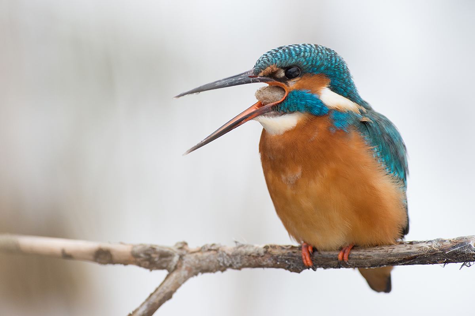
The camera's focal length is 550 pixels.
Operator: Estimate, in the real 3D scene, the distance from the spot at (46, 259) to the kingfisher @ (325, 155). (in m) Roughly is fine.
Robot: Somewhere around 0.11 m.
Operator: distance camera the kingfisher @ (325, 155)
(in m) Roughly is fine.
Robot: It's 0.22 m away.
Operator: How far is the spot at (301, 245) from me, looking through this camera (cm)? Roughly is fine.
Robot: Close to 25 cm.
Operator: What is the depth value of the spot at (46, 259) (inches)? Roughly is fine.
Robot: I'd say 7 in.
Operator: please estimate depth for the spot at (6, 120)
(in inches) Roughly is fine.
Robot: Approximately 8 in.
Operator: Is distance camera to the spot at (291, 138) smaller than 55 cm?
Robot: yep
